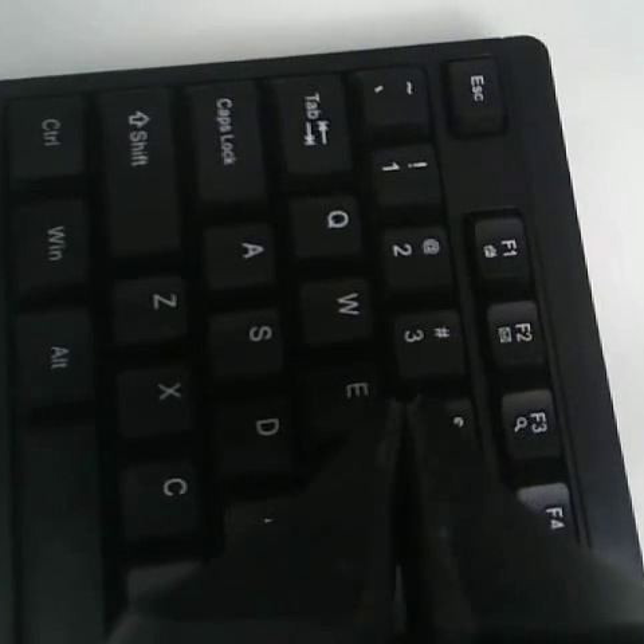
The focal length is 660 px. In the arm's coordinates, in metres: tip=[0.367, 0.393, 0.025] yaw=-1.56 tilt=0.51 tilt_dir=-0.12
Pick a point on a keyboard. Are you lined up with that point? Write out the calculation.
Keyboard: pixel (224, 255)
Where the gripper would land: (395, 471)
Gap right in the picture ≈ -0.038 m
Gap up in the picture ≈ 0.045 m
Picture right, in the arm's axes = (cos(yaw), sin(yaw)) = (cos(-1.56), sin(-1.56)) = (0.011, -1.000)
Picture up, in the arm's axes = (-sin(yaw), cos(yaw)) = (1.000, 0.011)
Move = gap right · picture right + gap up · picture up = -0.038 · (0.011, -1.000) + 0.045 · (1.000, 0.011) = (0.045, 0.038) m
Target = tip + move = (0.367, 0.393) + (0.045, 0.038) = (0.412, 0.431) m
Length of the move = √(0.045² + 0.038²) = 0.059 m
Lined up (within 0.02 m)? 0.059 ≥ 0.02, so no
